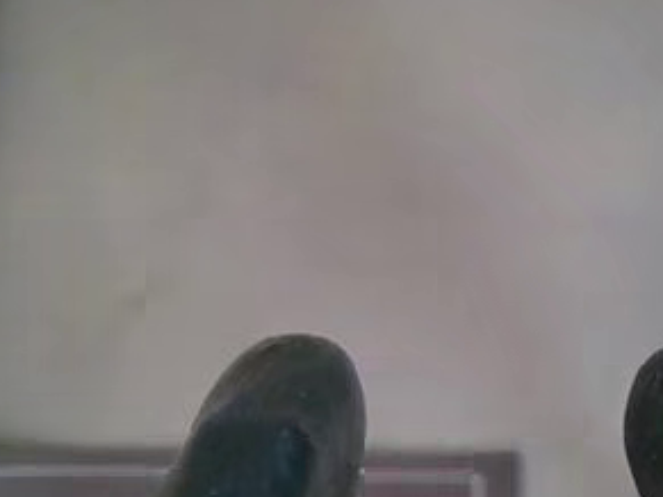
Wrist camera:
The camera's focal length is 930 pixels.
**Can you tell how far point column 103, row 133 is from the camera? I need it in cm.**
78.5 cm

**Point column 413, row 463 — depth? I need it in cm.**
61.1 cm

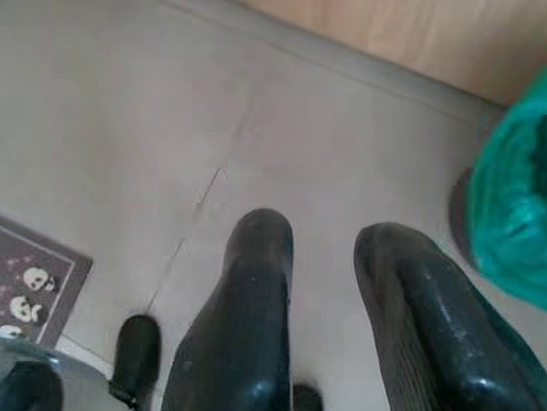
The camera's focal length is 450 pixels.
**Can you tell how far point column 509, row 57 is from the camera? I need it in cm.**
55.9 cm

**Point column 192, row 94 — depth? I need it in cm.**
73.0 cm

